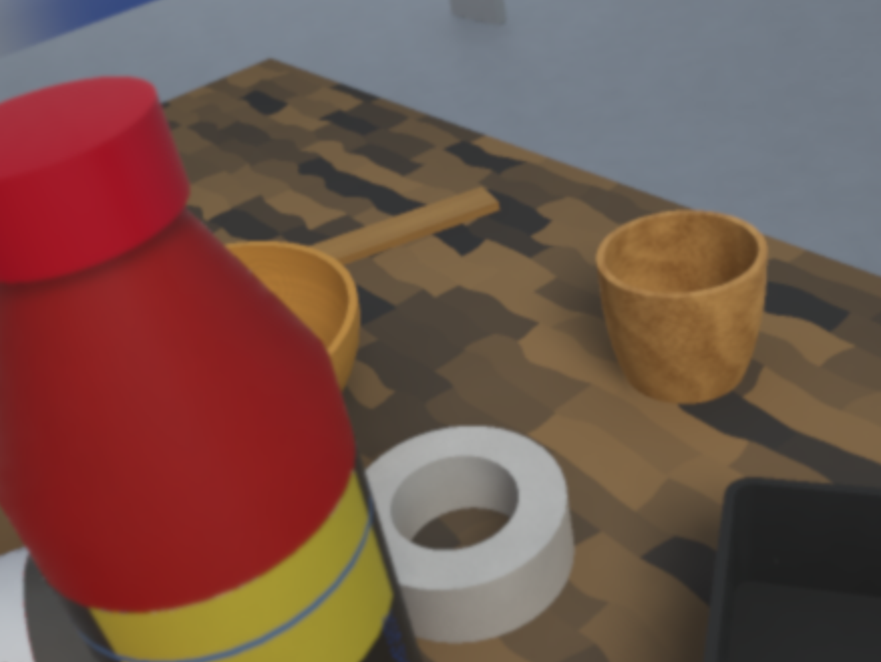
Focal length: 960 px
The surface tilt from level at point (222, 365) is 66 degrees.
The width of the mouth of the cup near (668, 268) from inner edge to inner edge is 4 cm.
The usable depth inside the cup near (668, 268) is 3 cm.
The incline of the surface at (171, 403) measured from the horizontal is 66 degrees.
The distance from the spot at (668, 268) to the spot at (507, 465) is 9 cm.
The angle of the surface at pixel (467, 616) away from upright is 0 degrees.
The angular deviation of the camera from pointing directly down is 56 degrees.
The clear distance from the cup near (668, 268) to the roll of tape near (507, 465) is 4 cm.
